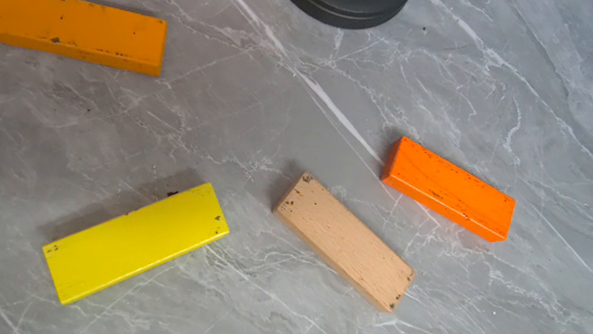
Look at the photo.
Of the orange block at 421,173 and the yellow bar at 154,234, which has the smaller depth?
yellow bar
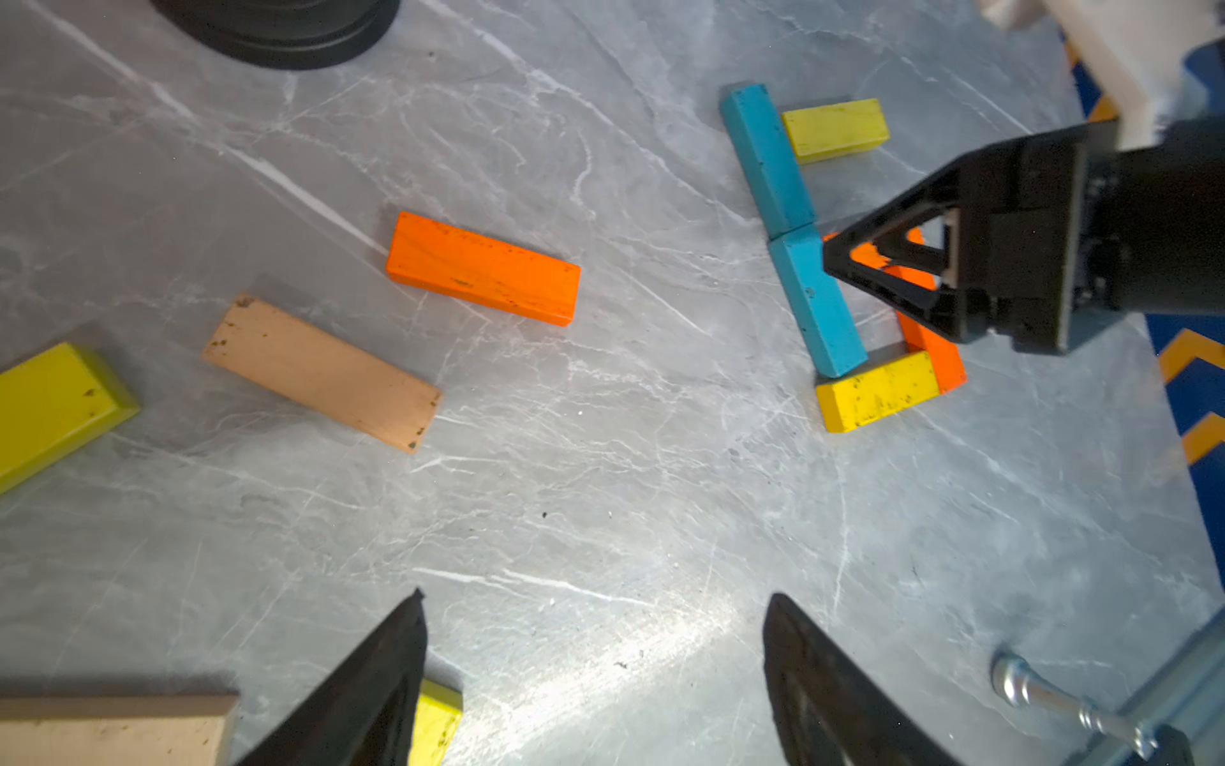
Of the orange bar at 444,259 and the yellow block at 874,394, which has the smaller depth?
orange bar
